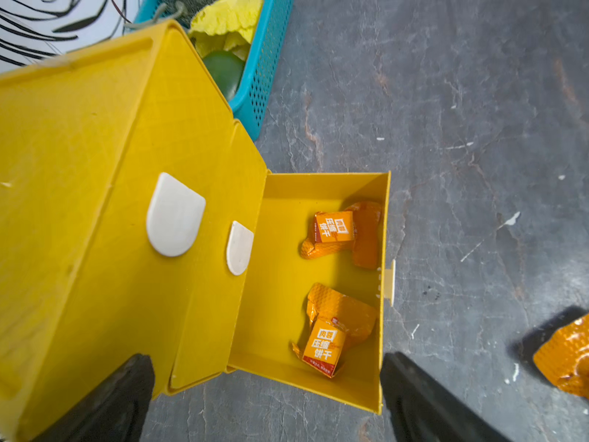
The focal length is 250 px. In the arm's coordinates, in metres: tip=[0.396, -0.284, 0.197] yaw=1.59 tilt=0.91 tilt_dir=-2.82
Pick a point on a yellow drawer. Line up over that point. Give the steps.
Yellow drawer: pixel (48, 290)
Going straight down, the gripper lands at: (326, 342)
Offset right in the picture ≈ -0.086 m
Offset up in the picture ≈ 0.026 m
Picture right, in the arm's axes = (cos(yaw), sin(yaw)) = (cos(1.59), sin(1.59)) = (-0.019, 1.000)
Picture up, in the arm's axes = (-sin(yaw), cos(yaw)) = (-1.000, -0.019)
Move = offset right × picture right + offset up × picture up = -0.086 × (-0.019, 1.000) + 0.026 × (-1.000, -0.019) = (-0.024, -0.086) m
Goal = tip + move = (0.396, -0.284) + (-0.024, -0.086) = (0.372, -0.370) m
Distance to move = √((-0.024)² + (-0.086)²) = 0.089 m
Lined up to begin with (within 0.02 m)? 0.089 ≥ 0.02, so no
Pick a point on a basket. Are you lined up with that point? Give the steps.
Basket: pixel (271, 42)
Going straight down, the gripper lands at: (326, 342)
Offset right in the picture ≈ -0.038 m
Offset up in the picture ≈ 0.368 m
Picture right, in the arm's axes = (cos(yaw), sin(yaw)) = (cos(1.59), sin(1.59)) = (-0.019, 1.000)
Picture up, in the arm's axes = (-sin(yaw), cos(yaw)) = (-1.000, -0.019)
Move = offset right × picture right + offset up × picture up = -0.038 × (-0.019, 1.000) + 0.368 × (-1.000, -0.019) = (-0.367, -0.045) m
Goal = tip + move = (0.396, -0.284) + (-0.367, -0.045) = (0.029, -0.329) m
Distance to move = √((-0.367)² + (-0.045)²) = 0.370 m
Lined up (within 0.02 m)? 0.370 ≥ 0.02, so no
